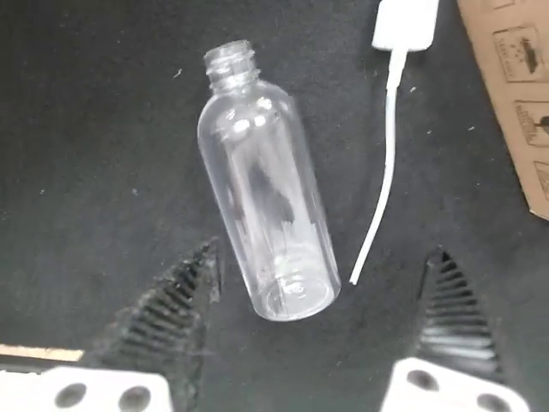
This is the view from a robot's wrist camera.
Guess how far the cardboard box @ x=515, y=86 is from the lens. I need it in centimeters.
17.1
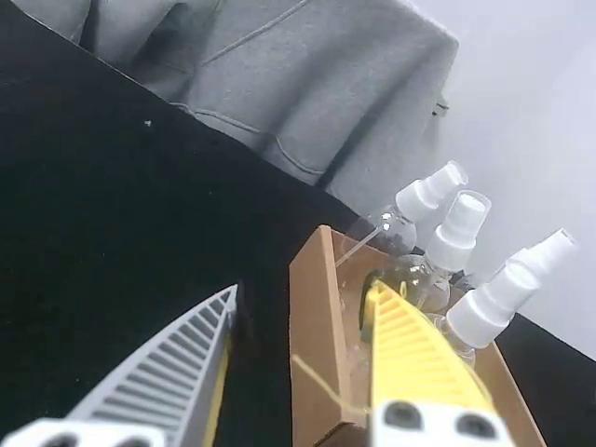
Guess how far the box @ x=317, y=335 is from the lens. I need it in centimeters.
25.6
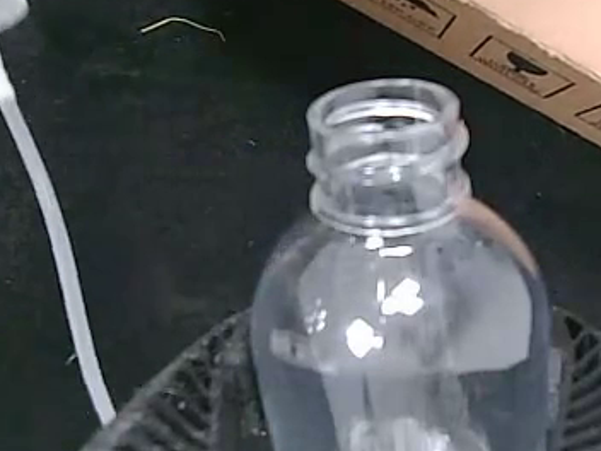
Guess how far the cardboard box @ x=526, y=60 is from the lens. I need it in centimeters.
17.7
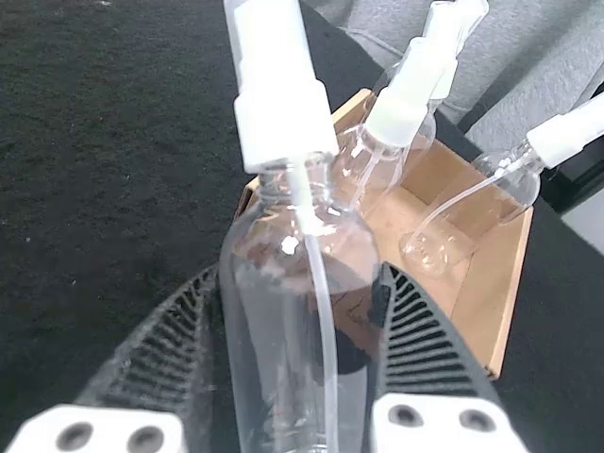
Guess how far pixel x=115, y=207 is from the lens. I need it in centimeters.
25.7
